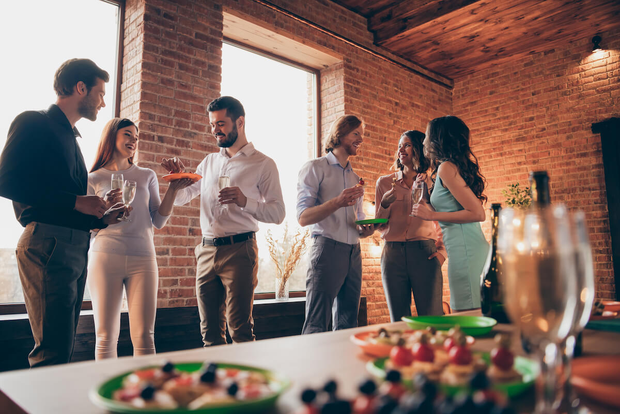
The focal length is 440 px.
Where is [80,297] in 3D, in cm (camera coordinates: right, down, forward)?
(-98, 39, 190)

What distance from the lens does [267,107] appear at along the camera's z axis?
456 centimetres

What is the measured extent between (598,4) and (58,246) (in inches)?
211

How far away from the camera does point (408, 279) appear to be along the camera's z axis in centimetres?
253

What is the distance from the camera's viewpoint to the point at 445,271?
5578mm

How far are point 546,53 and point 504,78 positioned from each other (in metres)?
0.57

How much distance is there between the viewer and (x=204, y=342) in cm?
227

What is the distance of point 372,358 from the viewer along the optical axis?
0.70m

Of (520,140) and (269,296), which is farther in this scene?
(520,140)

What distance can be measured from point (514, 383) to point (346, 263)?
6.77ft

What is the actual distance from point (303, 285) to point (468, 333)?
374 cm

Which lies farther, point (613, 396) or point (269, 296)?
point (269, 296)

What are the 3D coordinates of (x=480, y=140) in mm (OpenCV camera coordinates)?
(2336, -908, 6055)

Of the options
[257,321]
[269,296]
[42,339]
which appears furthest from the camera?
[269,296]

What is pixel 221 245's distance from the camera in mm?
2295

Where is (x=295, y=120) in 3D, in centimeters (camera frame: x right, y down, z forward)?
(-16, -95, 487)

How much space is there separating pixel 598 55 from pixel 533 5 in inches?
46.3

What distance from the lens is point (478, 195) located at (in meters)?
2.12

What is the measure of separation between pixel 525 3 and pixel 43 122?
4604 millimetres

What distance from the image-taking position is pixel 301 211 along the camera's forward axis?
8.49 ft

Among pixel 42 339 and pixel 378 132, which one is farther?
pixel 378 132

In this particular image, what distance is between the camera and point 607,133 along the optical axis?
4.89 meters

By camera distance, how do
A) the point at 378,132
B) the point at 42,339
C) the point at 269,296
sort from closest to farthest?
1. the point at 42,339
2. the point at 269,296
3. the point at 378,132
